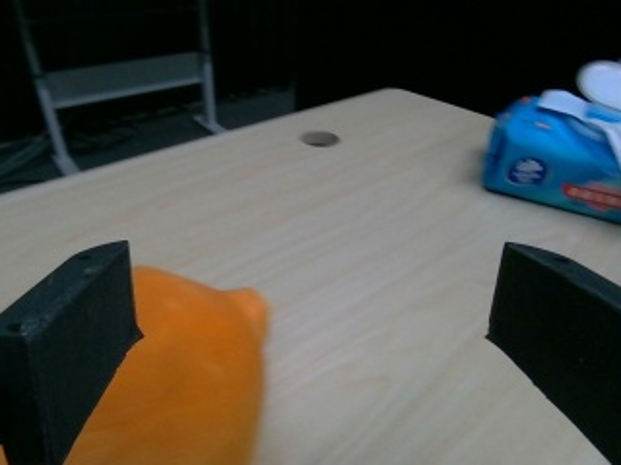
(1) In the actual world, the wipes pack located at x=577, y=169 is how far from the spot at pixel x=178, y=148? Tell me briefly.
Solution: Just about 0.406 meters.
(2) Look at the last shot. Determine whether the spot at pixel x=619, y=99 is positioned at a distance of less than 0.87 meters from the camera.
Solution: yep
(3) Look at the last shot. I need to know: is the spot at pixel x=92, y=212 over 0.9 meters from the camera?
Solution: nope
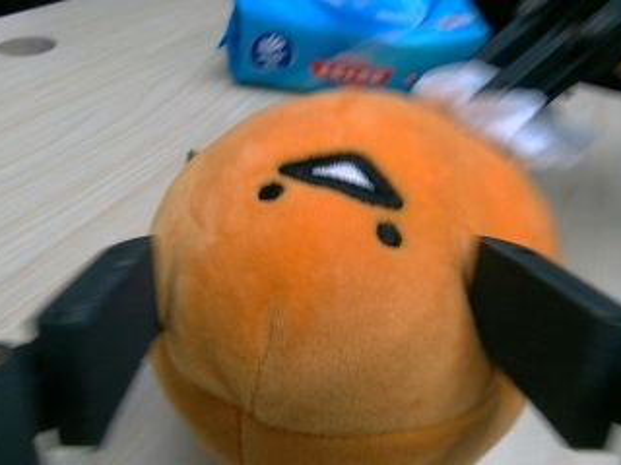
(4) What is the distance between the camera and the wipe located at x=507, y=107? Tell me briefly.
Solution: 0.149 meters, roughly.
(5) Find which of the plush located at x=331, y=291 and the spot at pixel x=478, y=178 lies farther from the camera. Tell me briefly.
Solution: The spot at pixel x=478, y=178 is the farther one.
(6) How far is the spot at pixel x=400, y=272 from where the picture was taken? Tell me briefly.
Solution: The depth is 0.084 meters.
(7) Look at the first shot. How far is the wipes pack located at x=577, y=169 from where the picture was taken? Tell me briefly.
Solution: 0.391 meters or so.
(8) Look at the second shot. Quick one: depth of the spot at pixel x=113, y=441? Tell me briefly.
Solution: The camera is 0.138 meters from the spot at pixel x=113, y=441.
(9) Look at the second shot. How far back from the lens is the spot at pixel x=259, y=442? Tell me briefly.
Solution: That's 0.080 meters.
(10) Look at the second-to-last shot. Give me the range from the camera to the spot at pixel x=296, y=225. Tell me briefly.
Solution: The camera is 0.374 meters from the spot at pixel x=296, y=225.
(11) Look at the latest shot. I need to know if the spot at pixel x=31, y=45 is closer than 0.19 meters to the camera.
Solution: nope
